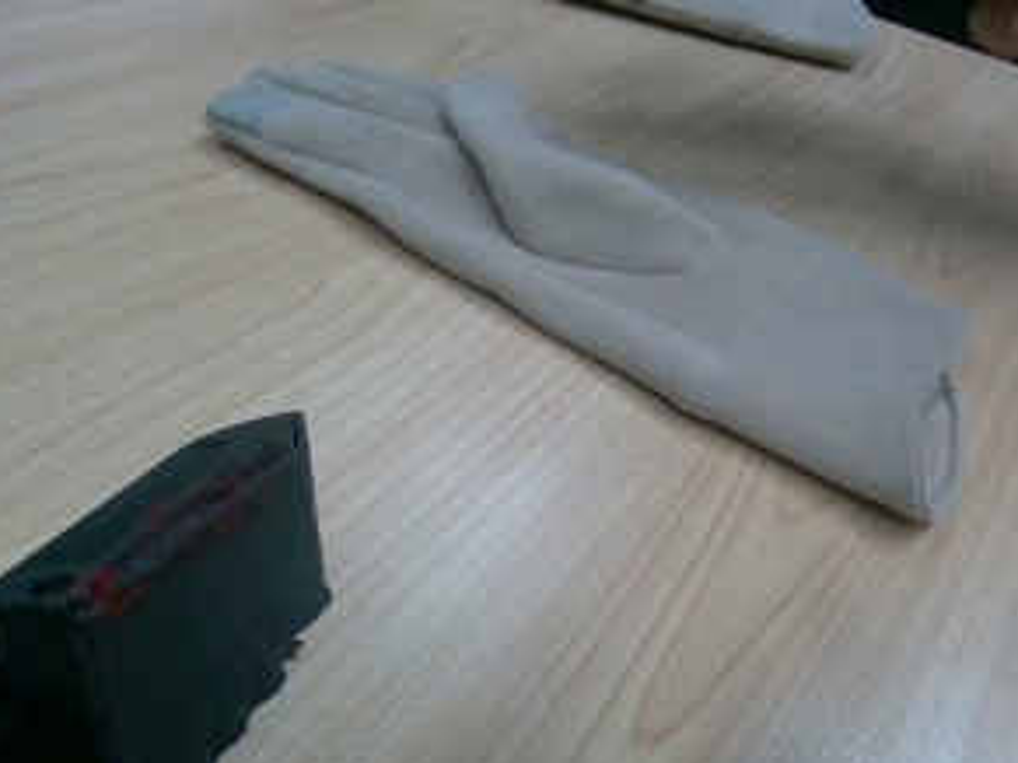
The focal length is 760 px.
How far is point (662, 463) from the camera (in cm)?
16.9
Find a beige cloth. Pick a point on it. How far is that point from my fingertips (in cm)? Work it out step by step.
Where the fingertips would meet: pixel (681, 464), depth ≈ 11.2 cm
Beige cloth: pixel (722, 306), depth ≈ 20.9 cm
Forward = object depth - fingertip depth = 20.9 - 11.2 = 9.7 cm
Right of the fingertips ≈ 2.1 cm
Down from the fingertips ≈ -3.8 cm
Straight-line distance = √(forward² + right² + down²) = √(9.7² + 2.1² + (-3.8)²) = 10.6 cm
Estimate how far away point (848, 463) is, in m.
0.169
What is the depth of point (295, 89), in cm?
24.2
